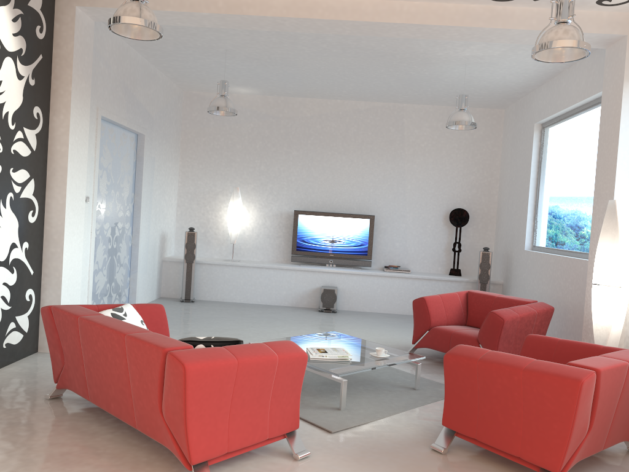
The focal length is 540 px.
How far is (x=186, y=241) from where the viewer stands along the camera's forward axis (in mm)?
8547

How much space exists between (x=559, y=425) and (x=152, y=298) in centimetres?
675

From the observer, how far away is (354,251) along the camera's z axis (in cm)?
915

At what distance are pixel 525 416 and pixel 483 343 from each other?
216 cm

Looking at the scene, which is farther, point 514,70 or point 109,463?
point 514,70

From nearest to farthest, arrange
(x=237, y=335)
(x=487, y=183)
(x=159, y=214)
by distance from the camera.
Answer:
1. (x=237, y=335)
2. (x=159, y=214)
3. (x=487, y=183)

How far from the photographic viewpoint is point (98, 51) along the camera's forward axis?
610 cm

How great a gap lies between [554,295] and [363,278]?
303 cm

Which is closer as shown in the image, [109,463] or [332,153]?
[109,463]

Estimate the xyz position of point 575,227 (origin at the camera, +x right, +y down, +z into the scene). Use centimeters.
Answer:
(311, -10, 648)

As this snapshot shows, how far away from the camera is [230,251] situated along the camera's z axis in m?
9.48

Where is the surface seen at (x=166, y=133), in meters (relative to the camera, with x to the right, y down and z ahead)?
(-2.35, -1.64, 8.67)

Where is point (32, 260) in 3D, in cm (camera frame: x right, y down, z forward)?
(-261, 23, 504)

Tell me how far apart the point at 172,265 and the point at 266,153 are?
2469mm

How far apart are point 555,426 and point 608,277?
2054mm

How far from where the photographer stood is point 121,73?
6.75m

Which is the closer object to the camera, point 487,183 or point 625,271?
point 625,271

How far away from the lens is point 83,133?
214 inches

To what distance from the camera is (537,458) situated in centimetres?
310

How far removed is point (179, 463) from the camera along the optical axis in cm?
314

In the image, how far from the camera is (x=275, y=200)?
9.42m

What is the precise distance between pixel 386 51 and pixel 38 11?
372 cm

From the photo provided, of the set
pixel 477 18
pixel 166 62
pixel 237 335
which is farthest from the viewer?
pixel 166 62
